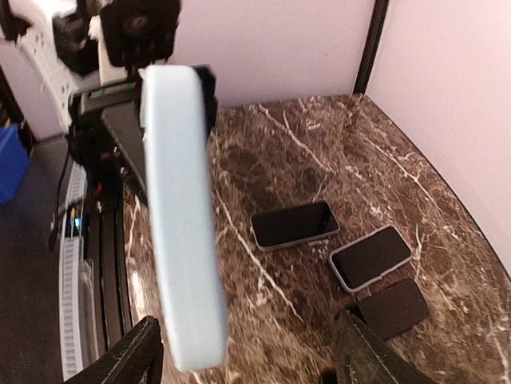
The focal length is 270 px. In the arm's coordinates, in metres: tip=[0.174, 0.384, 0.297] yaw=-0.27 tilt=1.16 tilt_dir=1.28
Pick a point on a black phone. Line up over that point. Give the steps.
Black phone: pixel (294, 225)
Going straight down, the gripper lands at: (240, 374)
Error right in the image ≈ 0.087 m
Error up in the image ≈ 0.237 m
Image right, in the arm's axes = (cos(yaw), sin(yaw)) = (cos(-0.27), sin(-0.27)) = (0.964, -0.267)
Image up, in the arm's axes = (-sin(yaw), cos(yaw)) = (0.267, 0.964)
Move = error right × image right + error up × image up = 0.087 × (0.964, -0.267) + 0.237 × (0.267, 0.964) = (0.147, 0.205) m
New position = tip + move = (0.174, 0.384) + (0.147, 0.205) = (0.321, 0.589) m
Length of the move = √(0.147² + 0.205²) = 0.252 m
Lined up already (within 0.02 m)? 0.252 ≥ 0.02, so no
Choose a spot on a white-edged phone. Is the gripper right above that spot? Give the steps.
White-edged phone: pixel (371, 258)
Going straight down, the gripper lands at: (240, 374)
Error right in the image ≈ 0.212 m
Error up in the image ≈ 0.167 m
Image right, in the arm's axes = (cos(yaw), sin(yaw)) = (cos(-0.27), sin(-0.27)) = (0.964, -0.267)
Image up, in the arm's axes = (-sin(yaw), cos(yaw)) = (0.267, 0.964)
Move = error right × image right + error up × image up = 0.212 × (0.964, -0.267) + 0.167 × (0.267, 0.964) = (0.249, 0.104) m
New position = tip + move = (0.174, 0.384) + (0.249, 0.104) = (0.423, 0.488) m
Length of the move = √(0.249² + 0.104²) = 0.270 m
Lined up (within 0.02 m)? 0.270 ≥ 0.02, so no
